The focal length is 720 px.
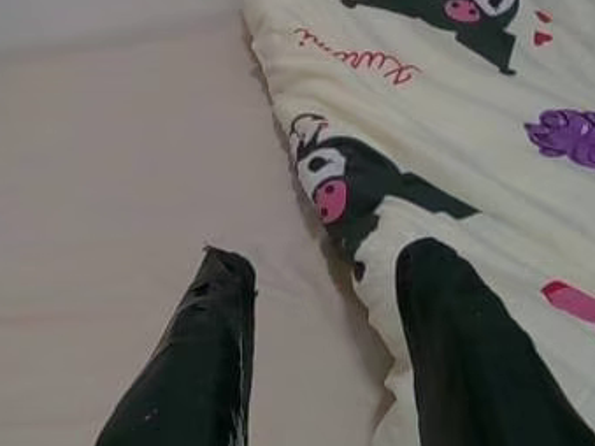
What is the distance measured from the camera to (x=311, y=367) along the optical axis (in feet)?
1.83

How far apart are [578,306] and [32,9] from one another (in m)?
0.74

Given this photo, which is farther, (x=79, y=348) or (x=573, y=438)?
(x=79, y=348)

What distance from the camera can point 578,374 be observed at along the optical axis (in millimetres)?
421

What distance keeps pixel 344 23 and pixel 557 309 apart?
467mm

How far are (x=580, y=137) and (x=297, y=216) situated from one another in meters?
0.27

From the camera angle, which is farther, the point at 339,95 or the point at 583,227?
the point at 339,95

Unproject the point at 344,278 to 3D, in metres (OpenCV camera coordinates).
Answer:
(0.039, 0.047, 0.623)

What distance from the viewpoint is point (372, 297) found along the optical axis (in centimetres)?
49.6

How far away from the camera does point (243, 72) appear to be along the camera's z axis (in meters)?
0.88

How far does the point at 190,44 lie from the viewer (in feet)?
3.06

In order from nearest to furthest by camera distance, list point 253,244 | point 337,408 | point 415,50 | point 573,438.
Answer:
point 573,438 → point 337,408 → point 253,244 → point 415,50

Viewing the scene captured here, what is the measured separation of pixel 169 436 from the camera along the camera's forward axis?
67 mm

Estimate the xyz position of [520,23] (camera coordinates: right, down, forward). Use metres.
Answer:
(0.253, -0.228, 0.830)

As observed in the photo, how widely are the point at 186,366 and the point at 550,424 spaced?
37mm

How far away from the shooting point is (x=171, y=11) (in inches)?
36.67

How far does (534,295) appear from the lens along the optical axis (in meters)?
0.47

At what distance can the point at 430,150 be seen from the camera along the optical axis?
0.65 meters

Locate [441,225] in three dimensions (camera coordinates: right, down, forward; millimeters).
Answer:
(107, 2, 549)

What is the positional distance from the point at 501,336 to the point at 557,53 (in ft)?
2.58

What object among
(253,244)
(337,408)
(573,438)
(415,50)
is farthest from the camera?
(415,50)

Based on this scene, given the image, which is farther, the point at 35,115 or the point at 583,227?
the point at 35,115

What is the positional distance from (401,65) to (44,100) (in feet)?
1.41
